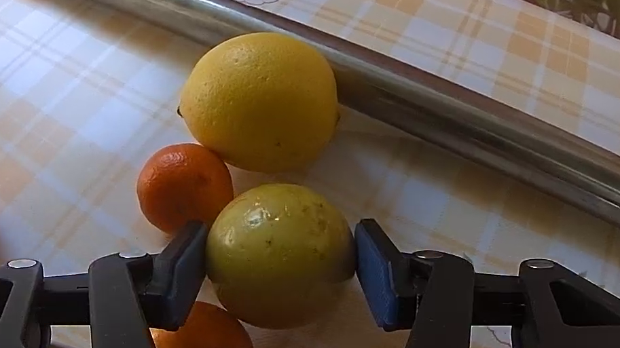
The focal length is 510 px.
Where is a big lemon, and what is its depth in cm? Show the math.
Location: (257, 100)
Edges: (180, 102), (337, 102)
Size in pixels = 337 - 180 = 157 px
Real size: about 6.0 cm
Depth = focal length * real size / size in pixels = 510 * 6.0 / 157 = 19.5 cm
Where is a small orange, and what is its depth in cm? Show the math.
Location: (186, 182)
Edges: (137, 196), (230, 177)
Size in pixels = sqrt((230 - 137)^2 + (196 - 177)^2) = 95 px
Real size: about 3.5 cm
Depth = focal length * real size / size in pixels = 510 * 3.5 / 95 = 18.8 cm
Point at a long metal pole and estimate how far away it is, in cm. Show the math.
Location: (412, 100)
Edges: (374, 117), (398, 61)
Size in pixels = sqrt((398 - 374)^2 + (117 - 61)^2) = 61 px
Real size: about 2.7 cm
Depth = focal length * real size / size in pixels = 510 * 2.7 / 61 = 22.6 cm
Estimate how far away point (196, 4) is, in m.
0.25
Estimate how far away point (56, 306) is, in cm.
8.5
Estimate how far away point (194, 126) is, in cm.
19.2
